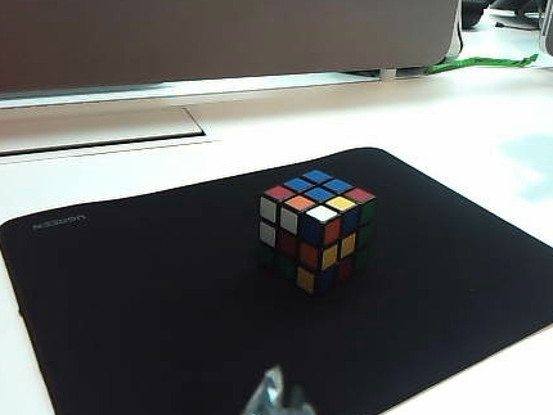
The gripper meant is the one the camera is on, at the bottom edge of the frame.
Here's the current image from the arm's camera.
Question: Could you estimate how far the cube at x=315, y=215 is from the fingertips of the gripper? Reply in plain English.
Answer: Looks like 10.8 inches.

